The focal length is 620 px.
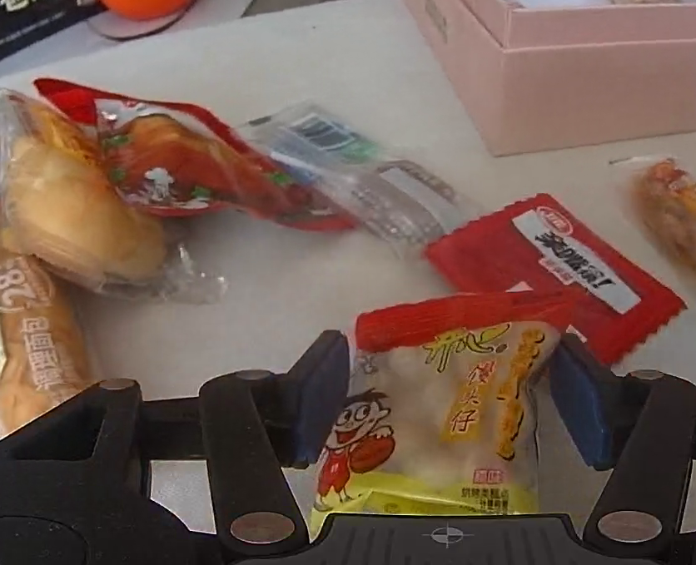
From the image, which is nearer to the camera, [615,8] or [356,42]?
[615,8]

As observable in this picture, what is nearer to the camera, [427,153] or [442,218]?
[442,218]

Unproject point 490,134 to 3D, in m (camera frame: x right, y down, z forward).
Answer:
(0.059, -0.062, 0.250)

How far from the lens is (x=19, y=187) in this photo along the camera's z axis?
7.11 inches

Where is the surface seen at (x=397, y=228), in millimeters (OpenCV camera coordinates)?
(17, -19, 215)

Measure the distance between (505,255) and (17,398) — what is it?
15.7 centimetres

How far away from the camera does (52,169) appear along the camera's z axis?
180 millimetres

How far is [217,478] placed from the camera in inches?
3.03

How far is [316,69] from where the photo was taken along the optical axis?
0.316m

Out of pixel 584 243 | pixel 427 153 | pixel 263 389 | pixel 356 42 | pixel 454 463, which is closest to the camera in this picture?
pixel 263 389

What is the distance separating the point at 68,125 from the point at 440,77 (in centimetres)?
18.8

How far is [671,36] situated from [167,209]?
0.683 feet

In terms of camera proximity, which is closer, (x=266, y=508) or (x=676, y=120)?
(x=266, y=508)

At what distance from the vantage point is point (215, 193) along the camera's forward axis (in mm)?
205

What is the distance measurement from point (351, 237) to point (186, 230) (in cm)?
6.5

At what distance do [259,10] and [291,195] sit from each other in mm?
612

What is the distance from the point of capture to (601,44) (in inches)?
8.60

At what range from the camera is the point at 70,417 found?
0.293 ft

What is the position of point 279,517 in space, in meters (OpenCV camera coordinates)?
(-0.009, 0.028, 0.070)

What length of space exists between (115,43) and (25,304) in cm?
57.9

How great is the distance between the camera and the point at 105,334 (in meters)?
0.200

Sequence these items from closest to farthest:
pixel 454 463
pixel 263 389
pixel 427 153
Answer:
pixel 263 389 → pixel 454 463 → pixel 427 153

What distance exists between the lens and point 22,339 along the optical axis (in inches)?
6.26
